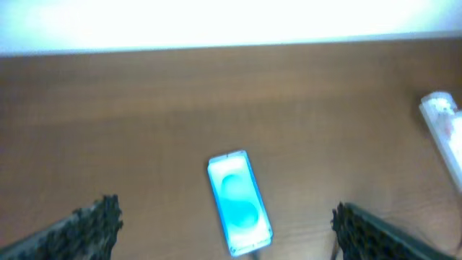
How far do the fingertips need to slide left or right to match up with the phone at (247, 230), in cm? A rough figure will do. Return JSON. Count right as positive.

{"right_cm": 3}

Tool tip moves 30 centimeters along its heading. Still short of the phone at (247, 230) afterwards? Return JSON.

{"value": false}

